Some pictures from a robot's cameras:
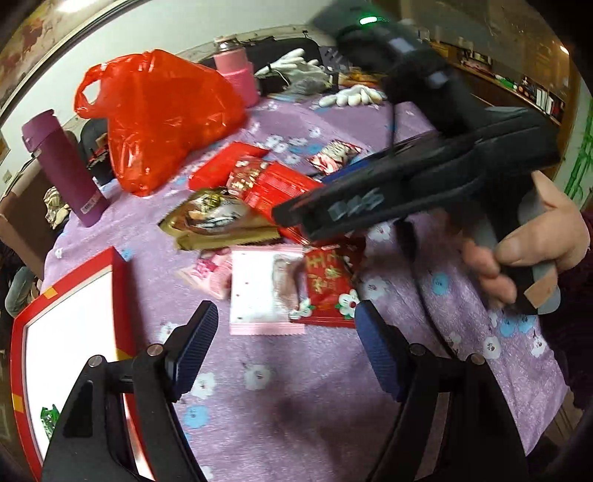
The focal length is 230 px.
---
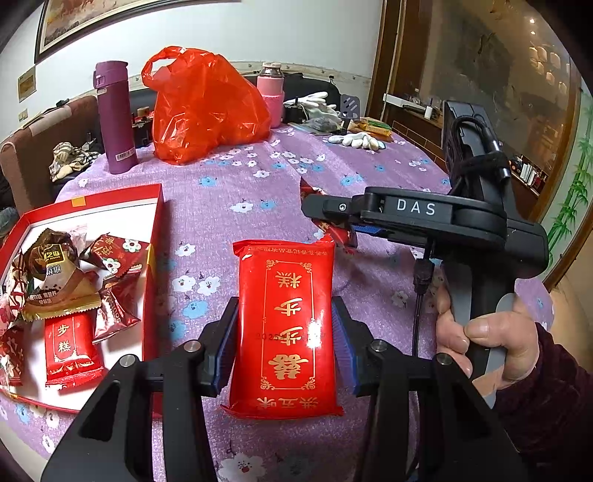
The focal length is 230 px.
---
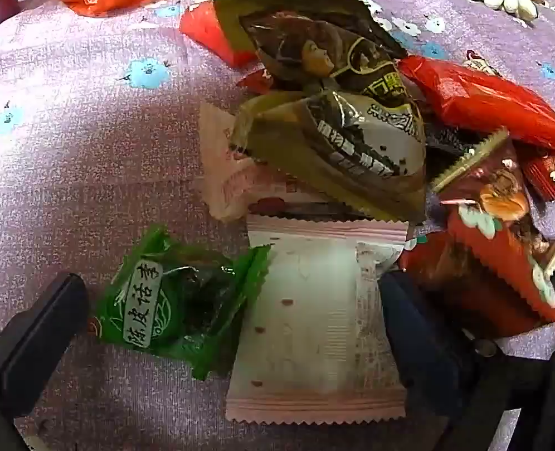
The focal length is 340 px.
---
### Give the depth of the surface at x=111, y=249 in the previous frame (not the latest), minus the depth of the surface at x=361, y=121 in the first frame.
-16 cm

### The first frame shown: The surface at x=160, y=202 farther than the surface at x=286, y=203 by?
about 12 cm

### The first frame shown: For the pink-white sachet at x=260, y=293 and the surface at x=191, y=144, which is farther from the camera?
the surface at x=191, y=144

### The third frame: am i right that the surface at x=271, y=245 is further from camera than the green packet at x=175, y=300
yes

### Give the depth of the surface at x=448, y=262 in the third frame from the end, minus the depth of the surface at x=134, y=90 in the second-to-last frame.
-101 cm

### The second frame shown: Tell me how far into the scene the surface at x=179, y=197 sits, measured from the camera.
about 28 cm

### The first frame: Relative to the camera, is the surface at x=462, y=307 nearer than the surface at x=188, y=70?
yes

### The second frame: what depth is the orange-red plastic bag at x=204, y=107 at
about 34 cm

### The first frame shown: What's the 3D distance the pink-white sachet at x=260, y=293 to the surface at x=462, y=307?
about 16 cm

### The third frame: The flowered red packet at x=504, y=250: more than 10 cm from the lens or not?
no

